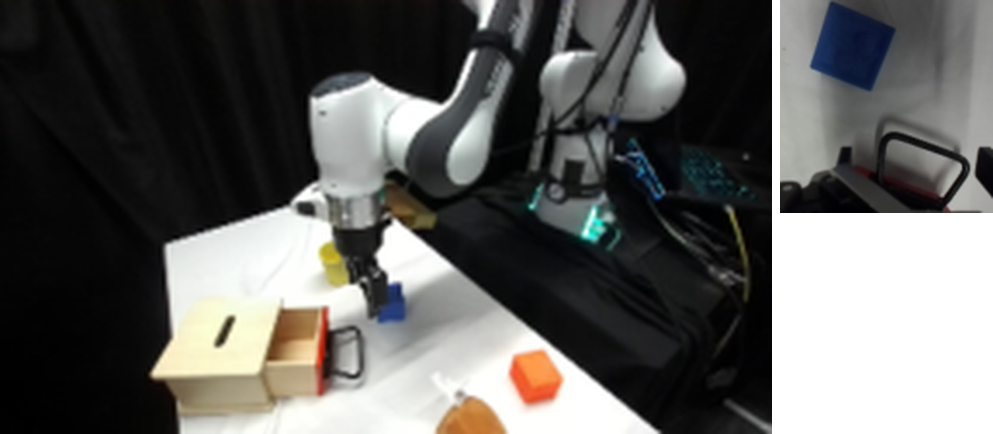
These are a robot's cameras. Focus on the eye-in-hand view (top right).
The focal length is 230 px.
> How far back from the lens is the handle near (922, 165)?
about 11 inches
> What distance separates the blue cube near (852, 45) from the camera?
about 8 inches
> Checking: how far is the surface at (802, 152) from my camera right now?
about 10 inches
> Of the surface at (873, 53) and the surface at (808, 39), which one is farther from the camera?
the surface at (808, 39)
> What depth would a depth sensor at the camera report for the surface at (910, 188)?
about 11 inches
> what depth is the surface at (792, 49) at
about 9 inches
